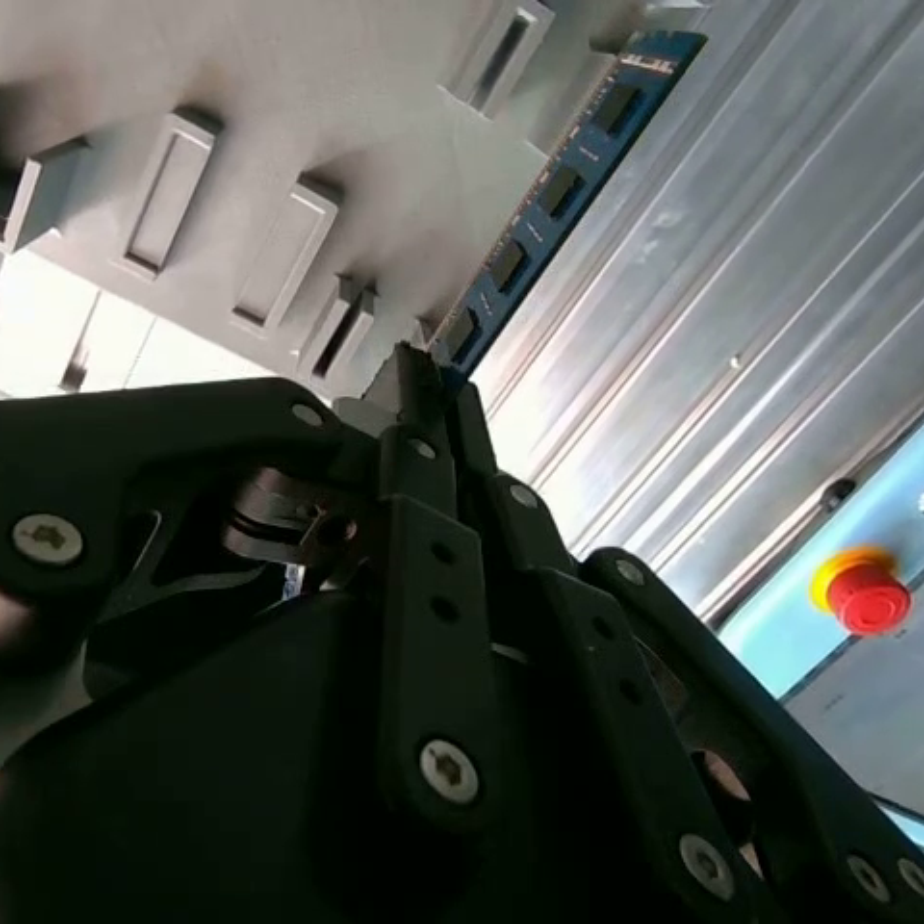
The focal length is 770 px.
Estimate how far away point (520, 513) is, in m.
0.127
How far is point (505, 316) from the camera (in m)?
0.160
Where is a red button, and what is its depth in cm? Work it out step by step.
Location: (867, 597)
Endpoints: (842, 573), (895, 626)
Apparent span = √((895 - 842)² + (626 - 573)²) = 75 px
Actual span ≈ 3.0 cm
Distance from the camera = focal length × actual span / apparent span = 770 × 3.0 / 75 = 30.8 cm
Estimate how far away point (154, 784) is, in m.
0.061
